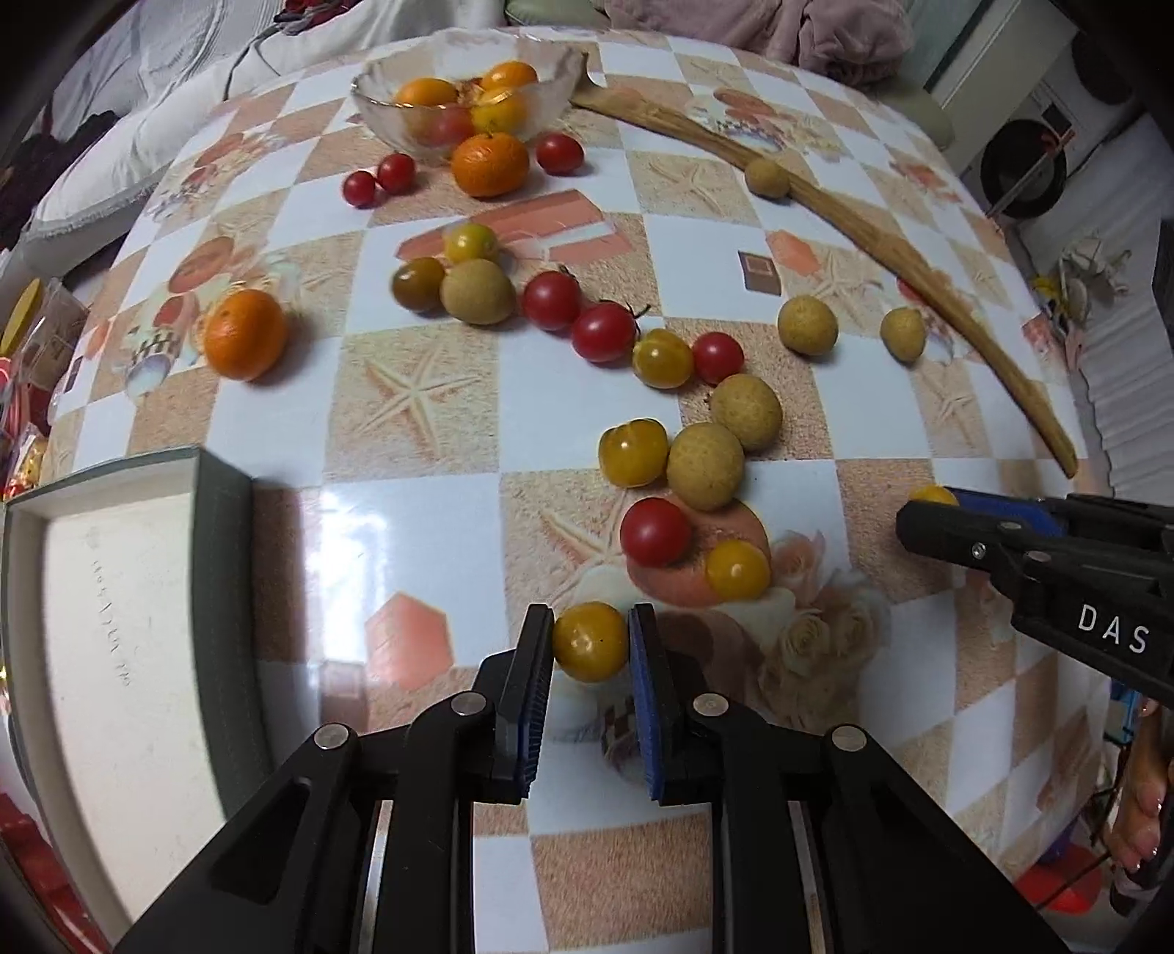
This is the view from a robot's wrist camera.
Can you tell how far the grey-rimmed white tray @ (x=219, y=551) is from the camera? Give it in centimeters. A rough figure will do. Around 11cm
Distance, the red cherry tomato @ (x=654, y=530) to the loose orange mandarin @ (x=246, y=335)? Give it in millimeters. Around 167mm
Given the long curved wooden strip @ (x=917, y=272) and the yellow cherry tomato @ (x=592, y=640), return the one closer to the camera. The yellow cherry tomato
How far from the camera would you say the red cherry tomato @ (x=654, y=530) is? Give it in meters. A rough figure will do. Around 0.14m
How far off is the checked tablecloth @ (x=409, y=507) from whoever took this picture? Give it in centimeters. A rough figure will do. Around 15cm
